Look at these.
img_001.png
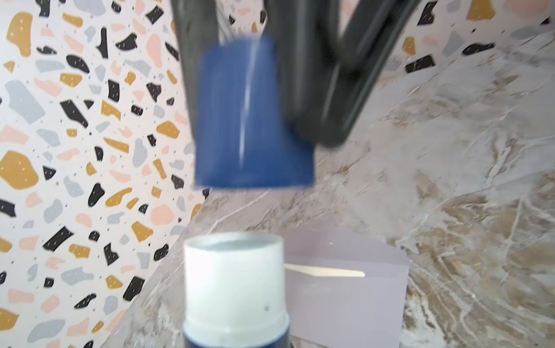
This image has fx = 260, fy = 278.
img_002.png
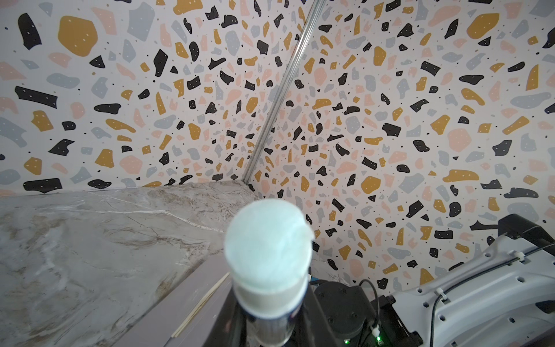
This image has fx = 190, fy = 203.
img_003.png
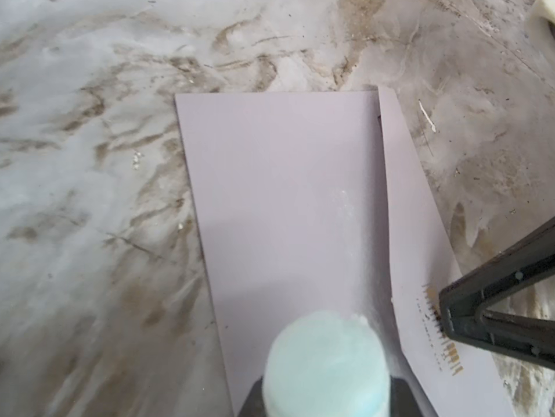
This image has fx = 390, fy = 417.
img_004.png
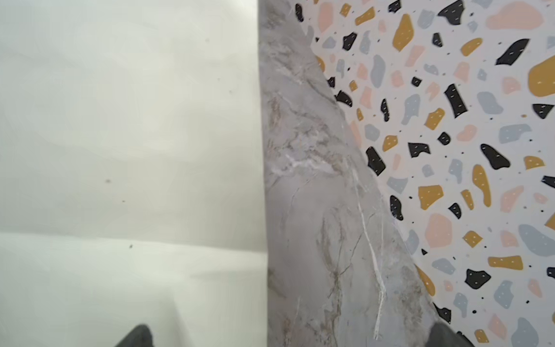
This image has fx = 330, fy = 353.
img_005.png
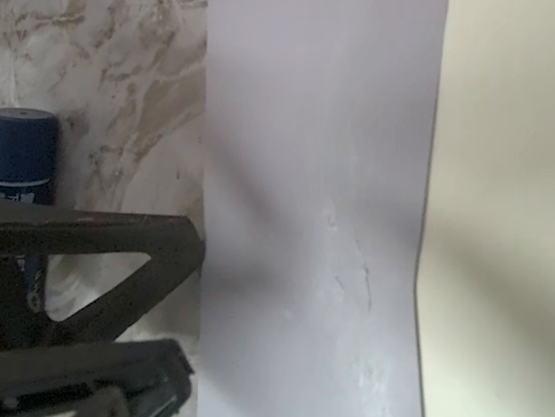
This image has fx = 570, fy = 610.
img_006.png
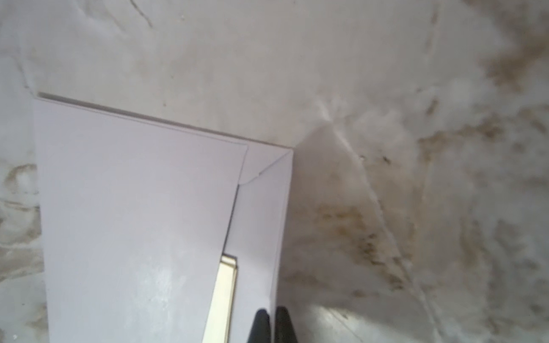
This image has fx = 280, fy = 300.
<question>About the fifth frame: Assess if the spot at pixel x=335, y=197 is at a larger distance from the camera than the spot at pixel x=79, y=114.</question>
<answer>No.</answer>
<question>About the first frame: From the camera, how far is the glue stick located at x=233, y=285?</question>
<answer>5.2cm.</answer>
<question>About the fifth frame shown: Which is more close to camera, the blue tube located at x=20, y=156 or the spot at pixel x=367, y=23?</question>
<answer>The spot at pixel x=367, y=23.</answer>
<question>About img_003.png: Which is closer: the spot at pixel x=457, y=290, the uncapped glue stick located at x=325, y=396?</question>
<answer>The uncapped glue stick located at x=325, y=396.</answer>
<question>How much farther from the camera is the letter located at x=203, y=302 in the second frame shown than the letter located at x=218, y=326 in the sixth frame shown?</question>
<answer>29.0cm.</answer>
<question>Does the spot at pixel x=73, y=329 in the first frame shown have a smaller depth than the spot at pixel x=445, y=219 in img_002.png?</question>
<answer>Yes.</answer>
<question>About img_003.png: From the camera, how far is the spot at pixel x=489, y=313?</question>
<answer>14.3cm.</answer>
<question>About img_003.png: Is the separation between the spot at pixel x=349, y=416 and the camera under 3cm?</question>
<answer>No.</answer>
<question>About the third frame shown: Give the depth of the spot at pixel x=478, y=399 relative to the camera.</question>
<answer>15.5cm.</answer>
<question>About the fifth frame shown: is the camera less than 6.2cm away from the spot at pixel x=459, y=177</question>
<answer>No.</answer>
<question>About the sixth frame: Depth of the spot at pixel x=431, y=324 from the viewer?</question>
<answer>9.2cm.</answer>
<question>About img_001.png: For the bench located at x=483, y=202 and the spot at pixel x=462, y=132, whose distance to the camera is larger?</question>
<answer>The spot at pixel x=462, y=132.</answer>
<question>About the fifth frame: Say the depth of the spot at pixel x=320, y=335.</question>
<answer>15.0cm.</answer>
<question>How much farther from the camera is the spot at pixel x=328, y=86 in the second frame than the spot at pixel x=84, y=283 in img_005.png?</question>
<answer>50.4cm.</answer>
